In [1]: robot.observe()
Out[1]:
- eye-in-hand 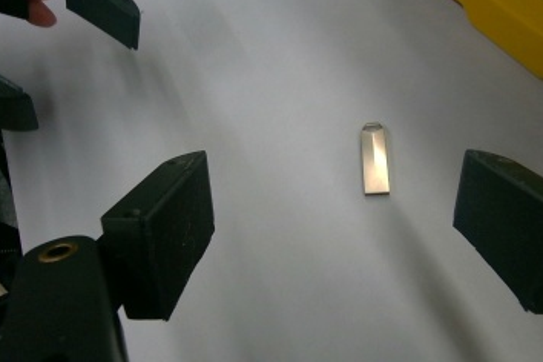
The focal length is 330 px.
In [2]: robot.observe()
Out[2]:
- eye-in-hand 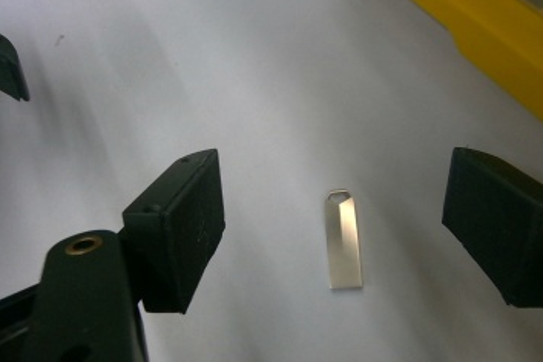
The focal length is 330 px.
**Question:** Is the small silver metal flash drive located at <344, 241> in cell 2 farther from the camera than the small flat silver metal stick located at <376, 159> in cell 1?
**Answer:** no

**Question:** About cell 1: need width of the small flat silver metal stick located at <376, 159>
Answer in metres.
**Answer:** around 0.012 m

